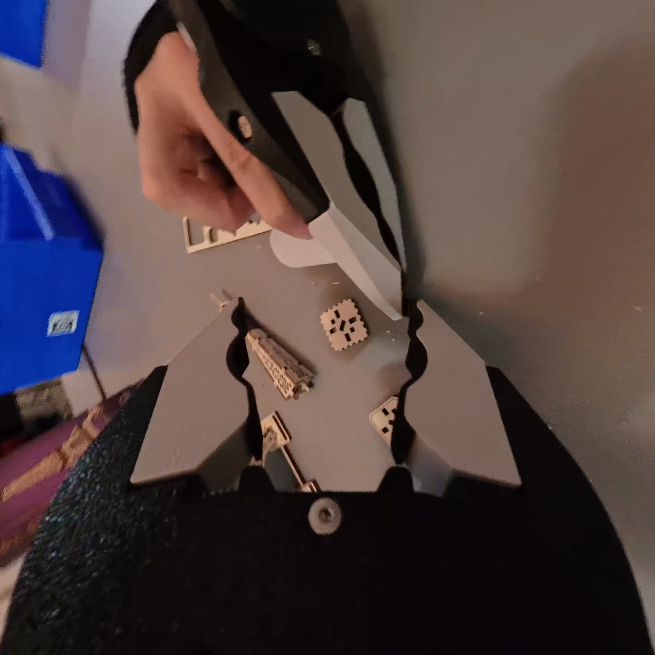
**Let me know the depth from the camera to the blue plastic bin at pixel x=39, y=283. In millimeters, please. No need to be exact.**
Roughly 330 mm from the viewpoint.

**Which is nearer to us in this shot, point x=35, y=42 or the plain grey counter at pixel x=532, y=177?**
The plain grey counter at pixel x=532, y=177, it seems.

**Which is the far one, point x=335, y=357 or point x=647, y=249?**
point x=335, y=357

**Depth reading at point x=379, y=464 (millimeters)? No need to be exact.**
Somewhere near 175 mm.

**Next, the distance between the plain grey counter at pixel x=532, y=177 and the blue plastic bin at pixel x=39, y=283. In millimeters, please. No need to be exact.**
It's about 483 mm.

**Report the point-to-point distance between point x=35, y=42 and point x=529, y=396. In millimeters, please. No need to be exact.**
Roughly 709 mm.

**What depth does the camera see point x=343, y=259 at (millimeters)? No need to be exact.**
Estimated at 117 mm.

